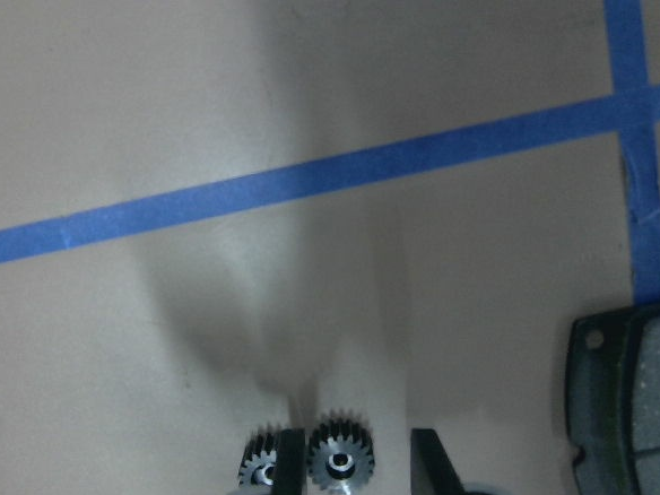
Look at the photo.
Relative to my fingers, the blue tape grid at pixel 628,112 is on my right.
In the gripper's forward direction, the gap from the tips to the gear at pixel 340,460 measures 0.8 cm.
